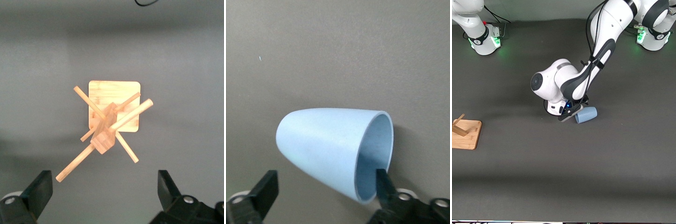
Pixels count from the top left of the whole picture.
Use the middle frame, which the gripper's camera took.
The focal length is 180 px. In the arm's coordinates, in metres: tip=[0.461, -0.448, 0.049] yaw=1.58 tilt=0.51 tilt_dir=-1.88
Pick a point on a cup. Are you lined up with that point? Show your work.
Cup: at (323, 144)
Where the gripper would land: (327, 182)
Error right in the picture ≈ 0.011 m, after correcting for the viewing angle (in raw pixels, the point is left of the landing spot)
Error up in the picture ≈ 0.037 m
Picture right, in the arm's axes = (cos(yaw), sin(yaw)) = (cos(1.58), sin(1.58)) = (-0.009, 1.000)
Picture up, in the arm's axes = (-sin(yaw), cos(yaw)) = (-1.000, -0.009)
Move = error right × picture right + error up × picture up = 0.011 × (-0.009, 1.000) + 0.037 × (-1.000, -0.009) = (-0.037, 0.011) m
New position = tip + move = (0.461, -0.448) + (-0.037, 0.011) = (0.424, -0.437) m
Length of the move = √((-0.037)² + 0.011²) = 0.039 m
Lined up (within 0.02 m)? 0.039 ≥ 0.02, so no
